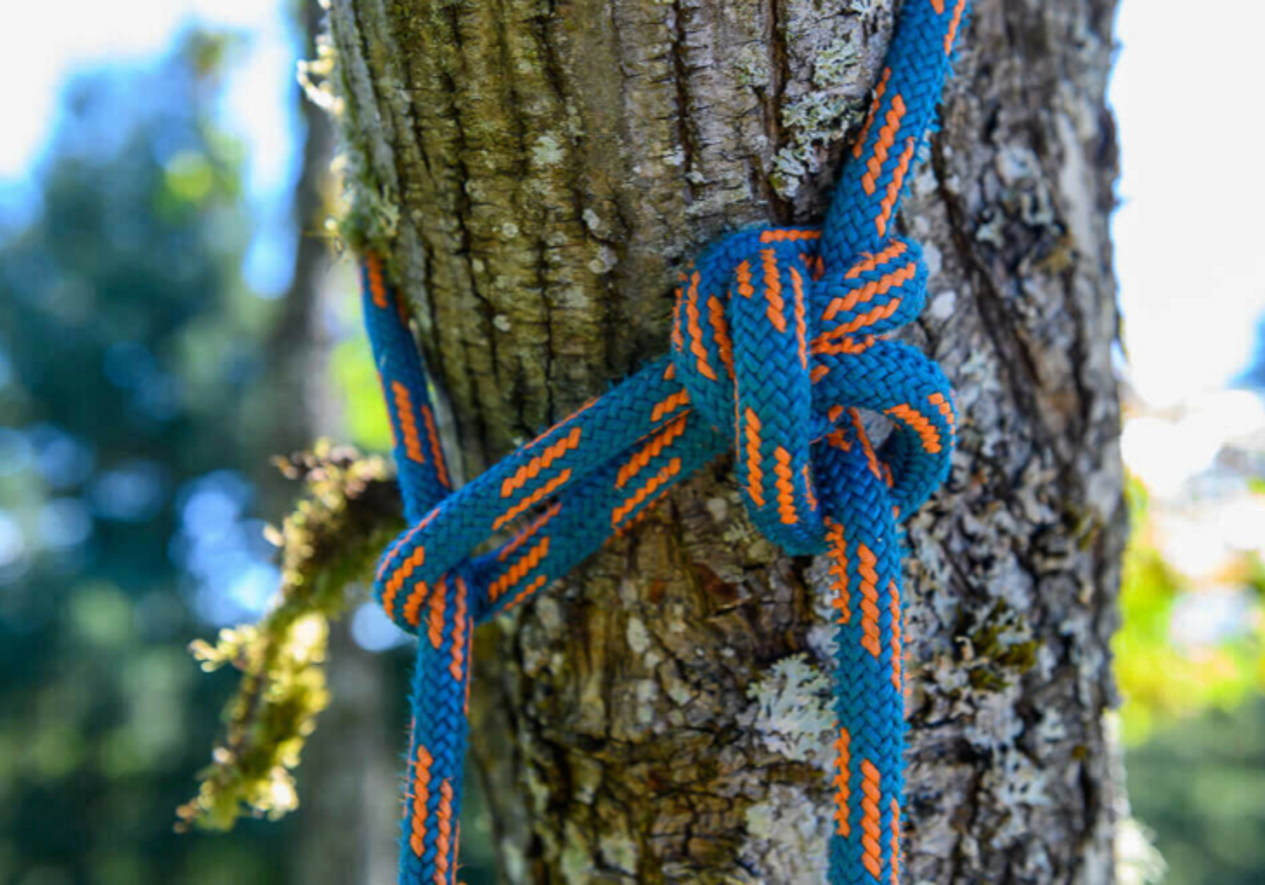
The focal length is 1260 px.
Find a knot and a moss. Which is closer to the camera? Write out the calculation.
Knot: pixel (810, 371), depth ≈ 19.9 cm
Moss: pixel (291, 638), depth ≈ 29.7 cm
Depths: 19.9 < 29.7
Closer to the camera: knot
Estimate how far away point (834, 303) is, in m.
0.198
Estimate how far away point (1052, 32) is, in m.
0.251
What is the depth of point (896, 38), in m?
0.204
